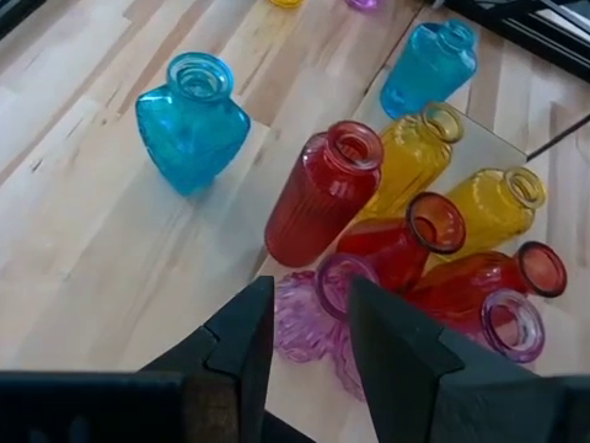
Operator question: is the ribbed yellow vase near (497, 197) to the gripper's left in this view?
No.
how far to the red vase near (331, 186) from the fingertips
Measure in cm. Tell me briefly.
The red vase near (331, 186) is 13.8 cm away.
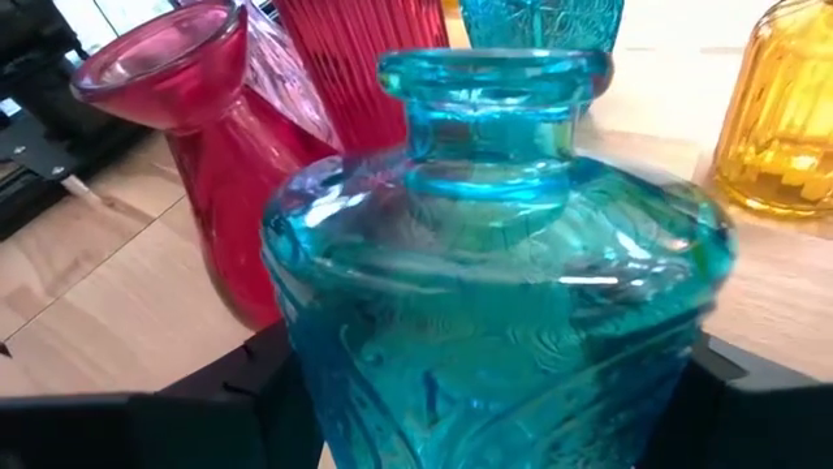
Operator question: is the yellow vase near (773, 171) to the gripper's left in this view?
No.
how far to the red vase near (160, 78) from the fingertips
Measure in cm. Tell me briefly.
The red vase near (160, 78) is 8.9 cm away.
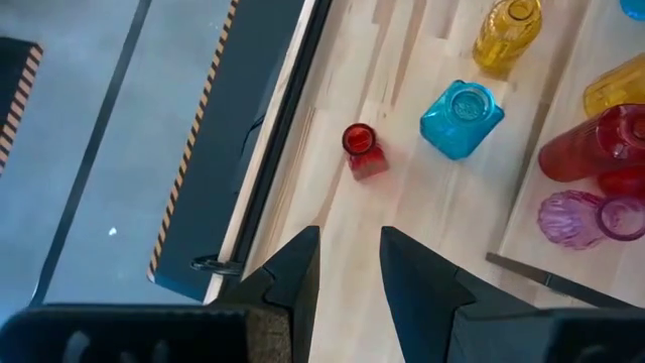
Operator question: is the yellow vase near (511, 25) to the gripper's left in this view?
No.
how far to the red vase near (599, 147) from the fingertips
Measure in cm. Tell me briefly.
The red vase near (599, 147) is 27.2 cm away.
